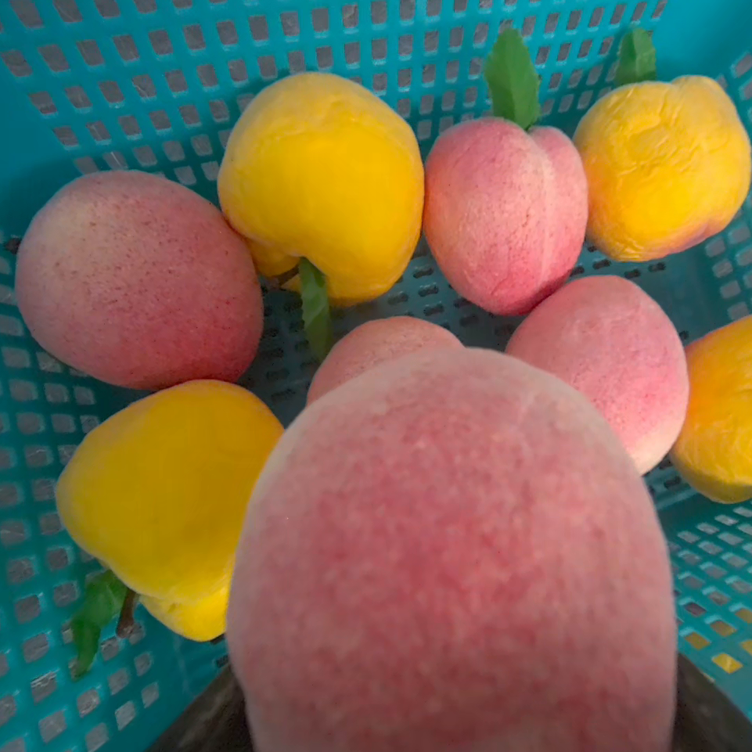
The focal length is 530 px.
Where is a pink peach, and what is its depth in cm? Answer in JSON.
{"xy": [453, 593], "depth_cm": 6.8}
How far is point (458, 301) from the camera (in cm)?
25.0
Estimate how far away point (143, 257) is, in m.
0.16
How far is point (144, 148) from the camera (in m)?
0.20
